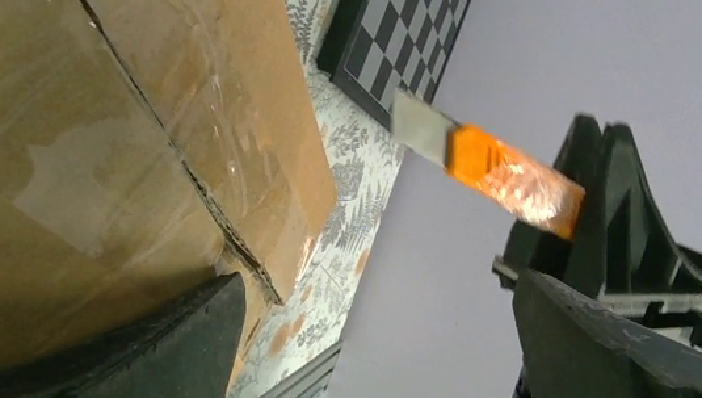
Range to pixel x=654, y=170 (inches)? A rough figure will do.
I'd estimate 27 in.
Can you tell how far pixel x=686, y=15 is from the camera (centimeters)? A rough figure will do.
Depth: 67 cm.
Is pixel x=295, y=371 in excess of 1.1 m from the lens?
Nope.
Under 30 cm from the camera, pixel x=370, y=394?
Nope.
